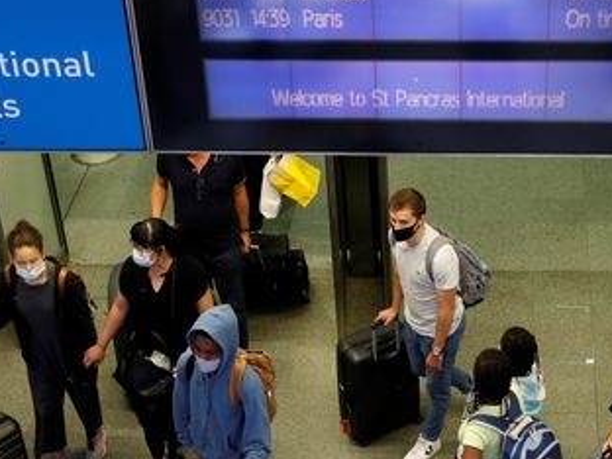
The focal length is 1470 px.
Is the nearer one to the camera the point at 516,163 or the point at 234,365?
the point at 234,365

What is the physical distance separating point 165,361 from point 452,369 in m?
1.50

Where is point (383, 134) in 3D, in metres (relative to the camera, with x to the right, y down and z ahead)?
(0.27, -0.34, 5.19)

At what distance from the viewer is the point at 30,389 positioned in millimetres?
8253

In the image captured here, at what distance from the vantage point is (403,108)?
5.15 meters

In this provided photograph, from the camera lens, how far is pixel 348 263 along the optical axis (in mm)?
8514

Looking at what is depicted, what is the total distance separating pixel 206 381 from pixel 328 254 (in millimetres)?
3498

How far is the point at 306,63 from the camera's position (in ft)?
16.9

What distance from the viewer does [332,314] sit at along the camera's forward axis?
9236mm

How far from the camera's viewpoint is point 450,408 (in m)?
8.34

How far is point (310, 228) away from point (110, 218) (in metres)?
1.42

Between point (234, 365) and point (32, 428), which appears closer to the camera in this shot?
point (234, 365)

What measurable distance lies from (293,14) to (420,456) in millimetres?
3436

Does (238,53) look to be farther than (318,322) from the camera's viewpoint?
No

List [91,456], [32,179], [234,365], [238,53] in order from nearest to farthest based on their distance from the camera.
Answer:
1. [238,53]
2. [234,365]
3. [91,456]
4. [32,179]

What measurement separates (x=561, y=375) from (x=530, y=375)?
196 centimetres

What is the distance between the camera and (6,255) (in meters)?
9.48

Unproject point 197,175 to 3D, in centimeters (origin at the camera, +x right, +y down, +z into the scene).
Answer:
(-59, -29, 806)

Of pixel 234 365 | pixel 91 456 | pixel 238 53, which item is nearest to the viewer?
pixel 238 53

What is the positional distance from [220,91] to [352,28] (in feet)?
1.78

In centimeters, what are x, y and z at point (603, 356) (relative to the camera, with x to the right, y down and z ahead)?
(176, 75, 860)

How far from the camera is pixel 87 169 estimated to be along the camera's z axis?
1099 cm

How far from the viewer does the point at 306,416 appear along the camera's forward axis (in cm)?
831
